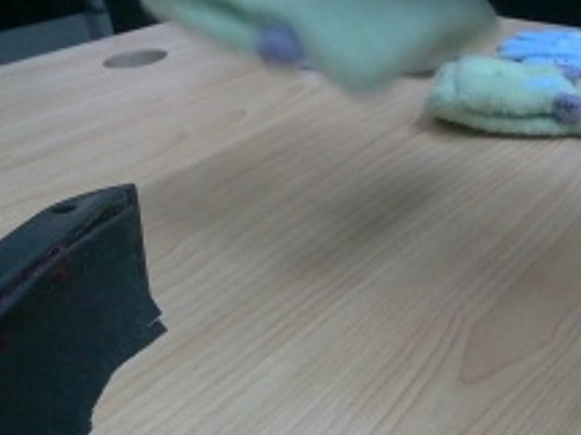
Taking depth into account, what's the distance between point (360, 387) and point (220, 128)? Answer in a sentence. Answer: I get 211 mm.
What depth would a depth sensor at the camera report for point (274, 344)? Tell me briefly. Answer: Approximately 191 mm.
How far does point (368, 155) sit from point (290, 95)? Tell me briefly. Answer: Best guess: 104 mm.
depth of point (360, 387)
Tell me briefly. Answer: Somewhere near 171 mm.
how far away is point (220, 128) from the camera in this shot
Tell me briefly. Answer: About 346 mm.
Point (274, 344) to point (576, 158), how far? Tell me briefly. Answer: Straight line: 177 mm.
